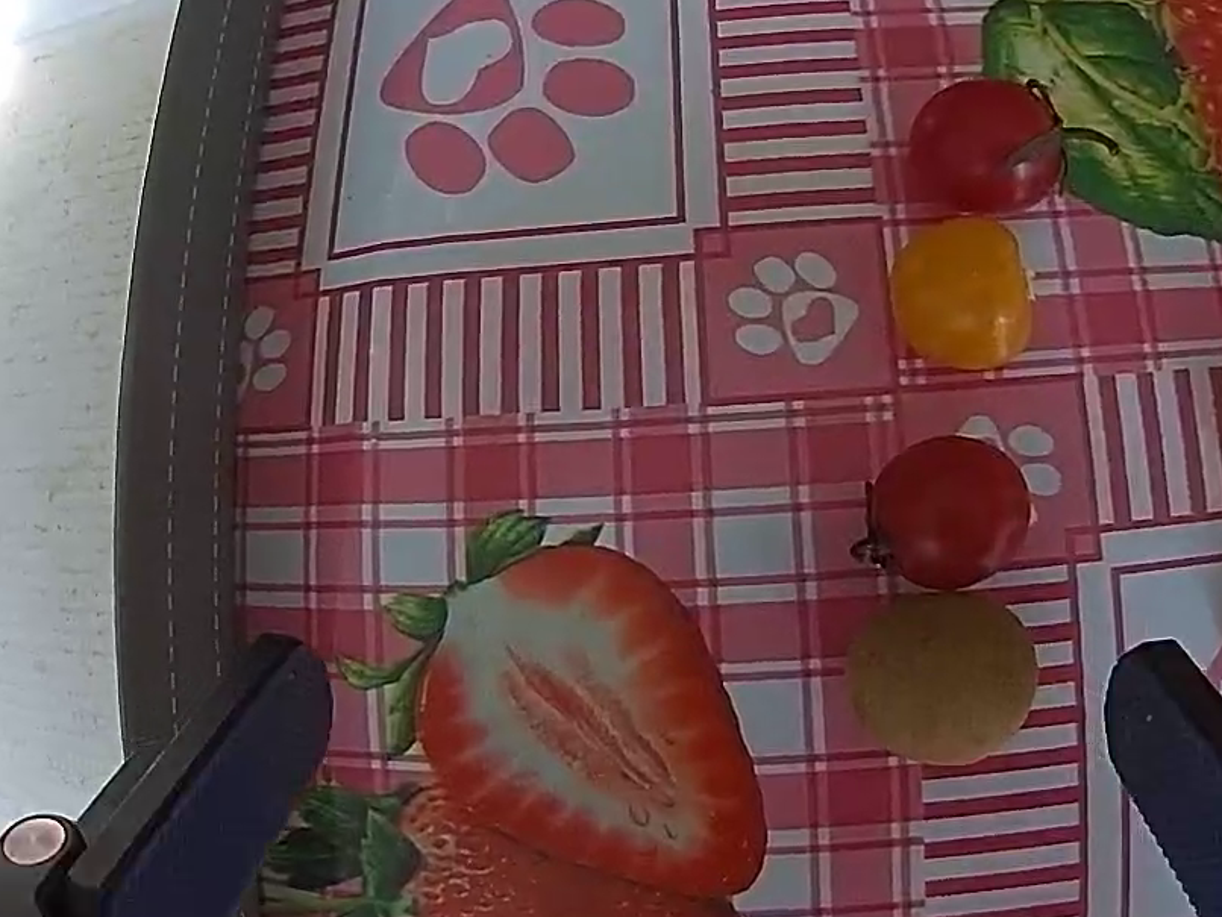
The answer for where the small red tomato located at <951, 505> is vertically in the image relative to the yellow cherry tomato located at <960, 293> is down.
For horizontal centring in the image, the yellow cherry tomato located at <960, 293> has to move to the left.
